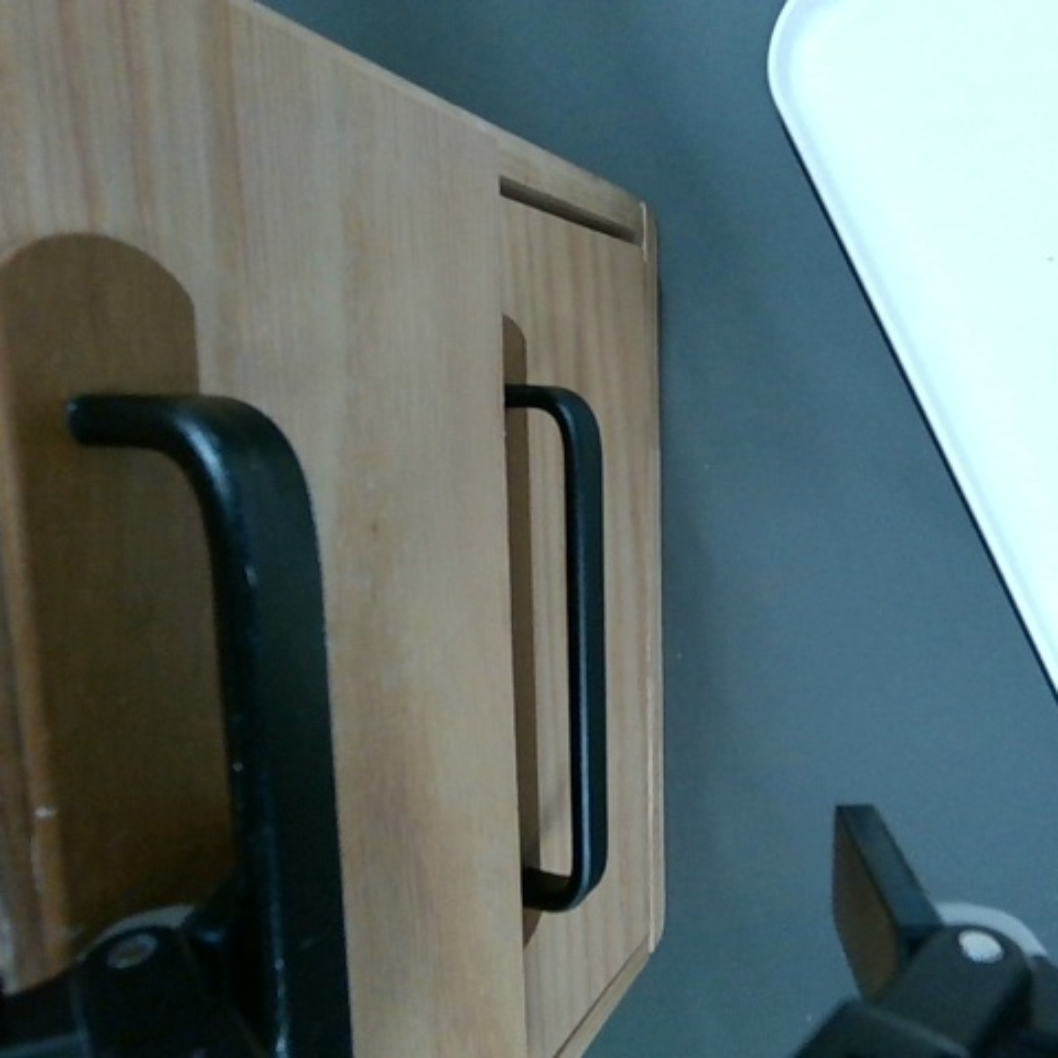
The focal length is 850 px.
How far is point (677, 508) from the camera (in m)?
0.384
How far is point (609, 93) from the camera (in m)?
0.368
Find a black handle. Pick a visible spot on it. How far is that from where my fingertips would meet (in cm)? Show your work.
Where the fingertips would meet: pixel (574, 821), depth ≈ 15.5 cm
Black handle: pixel (232, 452), depth ≈ 11.5 cm
Forward = object depth − fingertip depth = 11.5 − 15.5 = -4.0 cm
Right of the fingertips ≈ -4.4 cm
Down from the fingertips ≈ -6.4 cm
Distance = √(forward² + right² + down²) = √((-4.0)² + (-4.4)² + (-6.4)²) = 8.7 cm
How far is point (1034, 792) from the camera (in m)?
0.332
